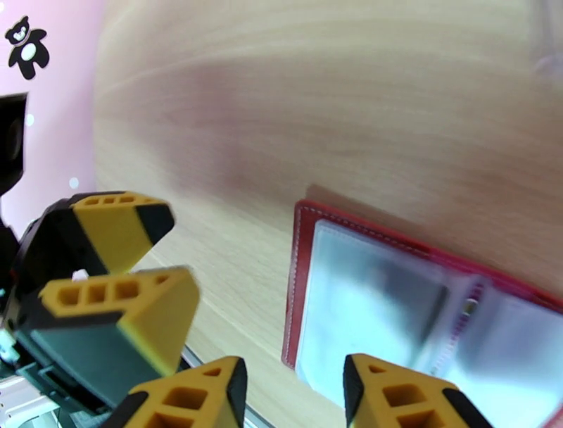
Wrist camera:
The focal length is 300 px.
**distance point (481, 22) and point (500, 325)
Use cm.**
9.9

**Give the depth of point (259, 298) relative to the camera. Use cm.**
17.2

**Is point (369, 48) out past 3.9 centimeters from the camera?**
yep

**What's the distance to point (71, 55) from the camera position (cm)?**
34.5

